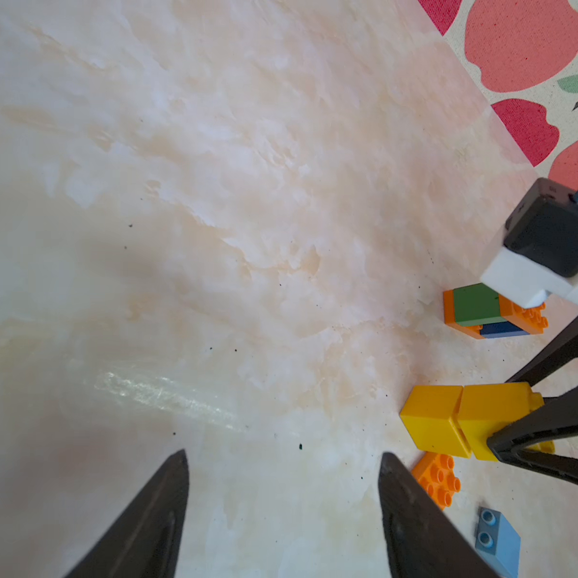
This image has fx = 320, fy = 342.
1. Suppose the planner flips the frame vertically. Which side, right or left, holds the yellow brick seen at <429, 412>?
Right.
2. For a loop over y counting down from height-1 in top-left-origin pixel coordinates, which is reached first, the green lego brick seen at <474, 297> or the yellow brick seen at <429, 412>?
The yellow brick.
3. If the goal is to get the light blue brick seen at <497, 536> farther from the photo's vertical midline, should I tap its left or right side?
Left.
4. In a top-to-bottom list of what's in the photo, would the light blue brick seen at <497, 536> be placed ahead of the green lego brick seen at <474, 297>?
No.
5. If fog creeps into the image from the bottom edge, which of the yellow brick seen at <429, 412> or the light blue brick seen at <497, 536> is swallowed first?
The light blue brick.
